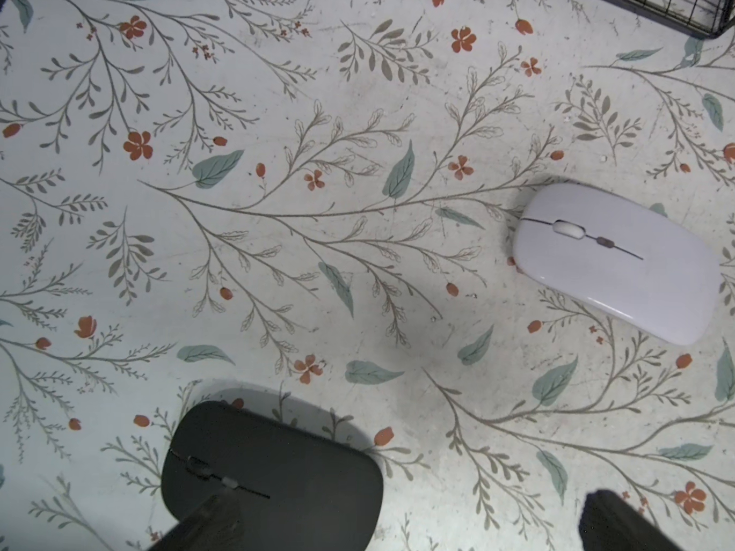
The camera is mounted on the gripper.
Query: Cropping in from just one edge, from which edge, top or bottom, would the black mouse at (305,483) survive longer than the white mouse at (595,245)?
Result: Top
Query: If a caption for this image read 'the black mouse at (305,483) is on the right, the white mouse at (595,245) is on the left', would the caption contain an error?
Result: Yes
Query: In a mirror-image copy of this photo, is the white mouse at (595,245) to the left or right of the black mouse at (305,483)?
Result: Left
